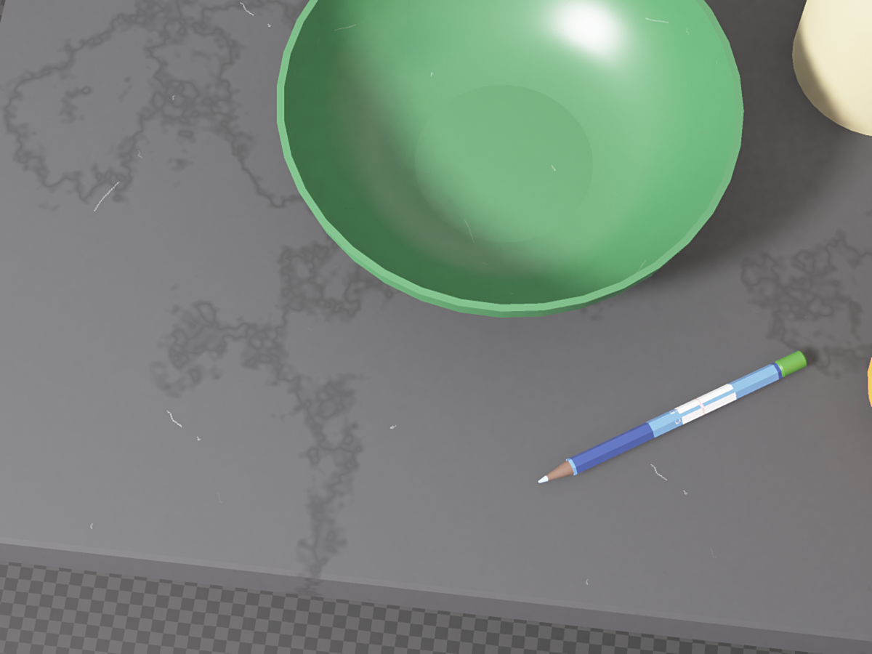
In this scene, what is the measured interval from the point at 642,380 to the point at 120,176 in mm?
244

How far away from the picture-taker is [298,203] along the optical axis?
867mm

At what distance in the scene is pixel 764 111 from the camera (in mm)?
889

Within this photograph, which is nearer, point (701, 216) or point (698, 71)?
point (701, 216)

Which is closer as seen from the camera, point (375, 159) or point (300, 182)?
point (300, 182)

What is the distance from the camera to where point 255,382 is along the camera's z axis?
83.2 cm

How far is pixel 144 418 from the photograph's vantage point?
2.706 ft

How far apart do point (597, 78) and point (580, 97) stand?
12mm

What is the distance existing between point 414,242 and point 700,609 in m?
0.20

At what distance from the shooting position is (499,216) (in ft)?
2.82

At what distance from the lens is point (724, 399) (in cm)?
82.5

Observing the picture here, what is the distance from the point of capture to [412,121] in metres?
0.88

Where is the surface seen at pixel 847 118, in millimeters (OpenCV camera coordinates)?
(182, -92, 879)

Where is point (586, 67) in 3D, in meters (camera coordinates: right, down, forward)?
(0.067, -0.116, 0.886)

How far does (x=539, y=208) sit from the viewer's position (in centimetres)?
86.3

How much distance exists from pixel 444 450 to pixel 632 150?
160 mm

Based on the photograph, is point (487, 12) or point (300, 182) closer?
point (300, 182)
